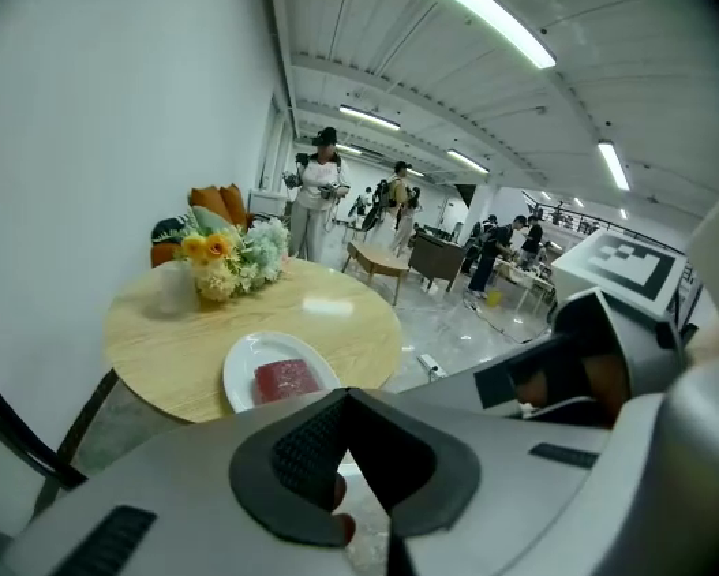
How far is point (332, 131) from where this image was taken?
151.1cm

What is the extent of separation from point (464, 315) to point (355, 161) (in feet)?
14.692

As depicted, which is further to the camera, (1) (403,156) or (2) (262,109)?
(1) (403,156)

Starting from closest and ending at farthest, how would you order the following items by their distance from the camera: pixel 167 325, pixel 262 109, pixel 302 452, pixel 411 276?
pixel 302 452, pixel 167 325, pixel 262 109, pixel 411 276

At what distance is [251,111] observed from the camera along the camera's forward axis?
1.705 m

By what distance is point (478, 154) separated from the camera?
3636 mm

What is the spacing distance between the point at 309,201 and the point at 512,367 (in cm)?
192.7

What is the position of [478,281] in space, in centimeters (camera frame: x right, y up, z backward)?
(211.7, 11.0, -344.5)

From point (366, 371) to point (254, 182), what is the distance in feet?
10.922

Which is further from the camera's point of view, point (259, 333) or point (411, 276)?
point (411, 276)

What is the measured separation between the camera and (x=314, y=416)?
0.246 feet

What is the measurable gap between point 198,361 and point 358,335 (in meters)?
0.252

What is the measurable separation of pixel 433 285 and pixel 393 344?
3221 mm

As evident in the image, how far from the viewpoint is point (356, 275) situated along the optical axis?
2.725 metres

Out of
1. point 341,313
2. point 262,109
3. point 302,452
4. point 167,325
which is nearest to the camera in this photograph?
point 302,452

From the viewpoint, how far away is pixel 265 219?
2244mm

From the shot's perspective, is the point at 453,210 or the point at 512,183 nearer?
the point at 512,183

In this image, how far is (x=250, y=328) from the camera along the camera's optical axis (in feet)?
0.969

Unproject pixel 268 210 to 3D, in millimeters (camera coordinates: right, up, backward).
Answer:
(-1305, 1123, -2700)

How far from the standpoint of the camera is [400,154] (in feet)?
15.669

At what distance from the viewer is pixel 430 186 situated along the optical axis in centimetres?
480.4

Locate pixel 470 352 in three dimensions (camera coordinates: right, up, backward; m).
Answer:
(1.036, -0.600, -1.776)

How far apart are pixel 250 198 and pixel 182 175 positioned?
1.741m
